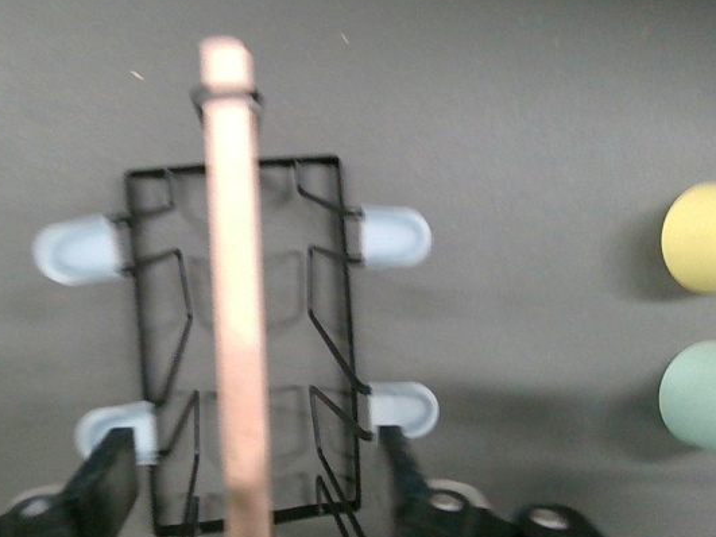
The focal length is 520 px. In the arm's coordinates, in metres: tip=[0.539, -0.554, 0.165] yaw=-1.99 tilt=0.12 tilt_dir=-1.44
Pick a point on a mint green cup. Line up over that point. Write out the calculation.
Mint green cup: at (688, 386)
Where the gripper would land: (257, 469)
Gap right in the image ≈ 0.292 m
Gap up in the image ≈ -0.026 m, ignoring height (the point only appears above the landing spot because of the viewpoint)
Image right, in the arm's axes = (cos(yaw), sin(yaw)) = (cos(-1.99), sin(-1.99)) = (-0.407, -0.913)
Image up, in the arm's axes = (-sin(yaw), cos(yaw)) = (0.913, -0.407)
Move = gap right × image right + gap up × image up = 0.292 × (-0.407, -0.913) + (-0.026) × (0.913, -0.407) = (-0.143, -0.256) m
New position = tip + move = (0.539, -0.554) + (-0.143, -0.256) = (0.396, -0.810) m
Length of the move = √((-0.143)² + (-0.256)²) = 0.293 m
Lined up already (within 0.02 m)? 0.293 ≥ 0.02, so no
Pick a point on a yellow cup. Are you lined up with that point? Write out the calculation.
Yellow cup: at (688, 239)
Where the gripper would land: (257, 469)
Gap right in the image ≈ 0.284 m
Gap up in the image ≈ 0.073 m
Image right, in the arm's axes = (cos(yaw), sin(yaw)) = (cos(-1.99), sin(-1.99)) = (-0.407, -0.913)
Image up, in the arm's axes = (-sin(yaw), cos(yaw)) = (0.913, -0.407)
Move = gap right × image right + gap up × image up = 0.284 × (-0.407, -0.913) + 0.073 × (0.913, -0.407) = (-0.049, -0.289) m
New position = tip + move = (0.539, -0.554) + (-0.049, -0.289) = (0.490, -0.843) m
Length of the move = √((-0.049)² + (-0.289)²) = 0.293 m
Lined up (within 0.02 m)? 0.293 ≥ 0.02, so no
